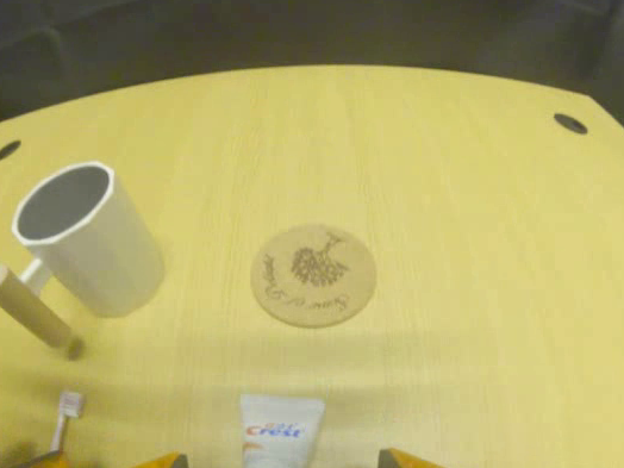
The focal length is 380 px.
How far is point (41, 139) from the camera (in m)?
0.456
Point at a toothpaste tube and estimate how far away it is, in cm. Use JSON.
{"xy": [280, 420], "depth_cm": 20.9}
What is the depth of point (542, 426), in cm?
20.6
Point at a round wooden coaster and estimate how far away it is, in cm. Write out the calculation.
Pixel: (312, 269)
Edges: (251, 275), (375, 275)
Size in pixels = 375 - 251 = 124 px
Physical size ≈ 9.3 cm
Depth = focal length × physical size / size in pixels = 380 × 9.3 / 124 = 28.5 cm
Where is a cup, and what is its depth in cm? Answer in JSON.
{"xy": [79, 228], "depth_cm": 19.4}
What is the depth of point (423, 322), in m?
0.261
